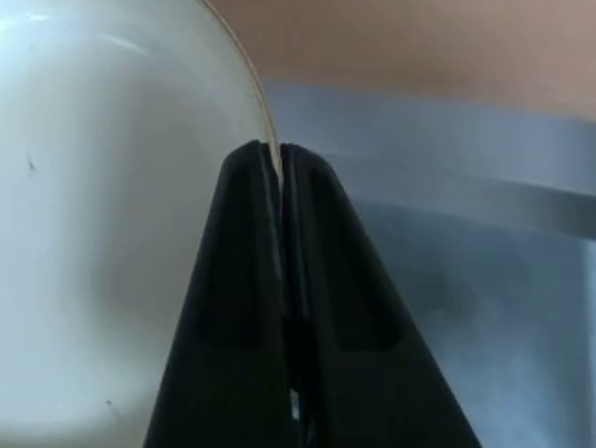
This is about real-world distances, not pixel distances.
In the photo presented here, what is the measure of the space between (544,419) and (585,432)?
5.1 centimetres

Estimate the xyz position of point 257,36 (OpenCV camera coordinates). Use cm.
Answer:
(-1.6, -7.1, 22.5)

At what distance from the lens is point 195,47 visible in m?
0.151

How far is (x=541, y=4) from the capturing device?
0.658ft

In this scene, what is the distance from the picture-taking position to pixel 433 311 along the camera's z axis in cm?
94.8

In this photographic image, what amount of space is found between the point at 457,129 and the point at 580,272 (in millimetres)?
428

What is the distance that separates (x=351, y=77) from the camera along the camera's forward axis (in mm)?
215

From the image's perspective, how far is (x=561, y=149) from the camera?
0.527 m

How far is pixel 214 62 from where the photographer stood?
148 millimetres

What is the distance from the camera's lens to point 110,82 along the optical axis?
0.164 meters

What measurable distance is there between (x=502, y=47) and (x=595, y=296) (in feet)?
2.478

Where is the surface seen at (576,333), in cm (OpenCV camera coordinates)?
(37.6, 14.8, 88.3)

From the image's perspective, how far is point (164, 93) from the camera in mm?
159

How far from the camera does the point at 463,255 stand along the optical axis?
3.020 ft

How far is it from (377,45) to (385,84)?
0.015 m

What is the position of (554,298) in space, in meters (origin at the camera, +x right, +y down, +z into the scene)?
(0.350, 0.101, 0.885)

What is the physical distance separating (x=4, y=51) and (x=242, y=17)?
0.091m
